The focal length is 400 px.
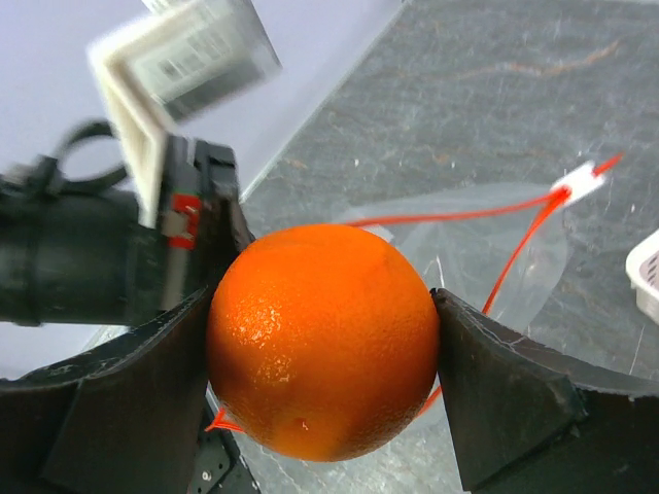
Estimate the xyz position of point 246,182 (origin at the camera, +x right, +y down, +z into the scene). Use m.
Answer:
(-0.155, -0.123, 0.753)

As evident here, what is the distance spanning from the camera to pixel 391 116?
581 mm

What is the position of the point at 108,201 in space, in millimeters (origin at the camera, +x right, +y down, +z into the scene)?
(-82, -18, 149)

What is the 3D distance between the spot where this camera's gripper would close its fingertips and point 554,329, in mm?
302

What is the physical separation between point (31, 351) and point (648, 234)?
35.15 inches

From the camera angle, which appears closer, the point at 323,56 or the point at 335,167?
the point at 335,167

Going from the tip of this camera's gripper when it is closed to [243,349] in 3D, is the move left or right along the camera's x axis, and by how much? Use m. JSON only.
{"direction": "left", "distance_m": 0.021}

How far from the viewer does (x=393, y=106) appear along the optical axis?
1.924 ft

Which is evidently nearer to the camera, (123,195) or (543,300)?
(123,195)

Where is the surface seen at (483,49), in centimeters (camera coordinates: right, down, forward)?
(20.9, -27.0, 54.1)

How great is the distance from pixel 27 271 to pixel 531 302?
389mm

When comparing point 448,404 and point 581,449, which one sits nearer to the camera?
point 581,449

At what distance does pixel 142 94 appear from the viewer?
114mm

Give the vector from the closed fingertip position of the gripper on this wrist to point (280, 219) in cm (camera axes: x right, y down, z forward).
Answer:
(-7.3, -6.1, 46.6)

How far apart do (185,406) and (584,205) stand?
1.365 feet

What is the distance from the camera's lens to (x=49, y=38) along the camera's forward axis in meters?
0.492

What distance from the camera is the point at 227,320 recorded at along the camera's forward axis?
0.111m

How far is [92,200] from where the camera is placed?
14.7 centimetres

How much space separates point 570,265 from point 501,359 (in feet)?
1.151

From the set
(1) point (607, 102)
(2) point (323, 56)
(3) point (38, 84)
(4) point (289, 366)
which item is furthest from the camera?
(2) point (323, 56)

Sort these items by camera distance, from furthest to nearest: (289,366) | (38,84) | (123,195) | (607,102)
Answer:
1. (38,84)
2. (607,102)
3. (123,195)
4. (289,366)

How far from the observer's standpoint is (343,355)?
0.102 metres

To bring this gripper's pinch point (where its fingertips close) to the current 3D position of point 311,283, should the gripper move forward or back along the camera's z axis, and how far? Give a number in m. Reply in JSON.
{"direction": "back", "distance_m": 0.042}

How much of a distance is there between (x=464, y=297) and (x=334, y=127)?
35.5 cm

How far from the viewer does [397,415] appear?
11.0 cm

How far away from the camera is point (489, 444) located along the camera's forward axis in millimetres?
90

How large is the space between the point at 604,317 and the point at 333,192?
0.359 meters
